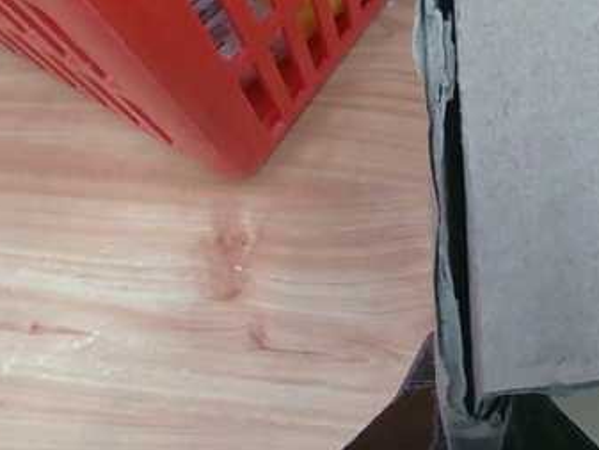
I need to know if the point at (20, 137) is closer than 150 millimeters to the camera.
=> No
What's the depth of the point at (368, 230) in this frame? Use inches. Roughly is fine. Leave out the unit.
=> 11
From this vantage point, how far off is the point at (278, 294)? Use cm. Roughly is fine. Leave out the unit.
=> 27
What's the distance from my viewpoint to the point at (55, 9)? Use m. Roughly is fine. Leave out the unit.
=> 0.18
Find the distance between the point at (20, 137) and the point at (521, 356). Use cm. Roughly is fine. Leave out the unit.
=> 27
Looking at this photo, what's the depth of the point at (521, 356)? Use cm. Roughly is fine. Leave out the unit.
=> 8
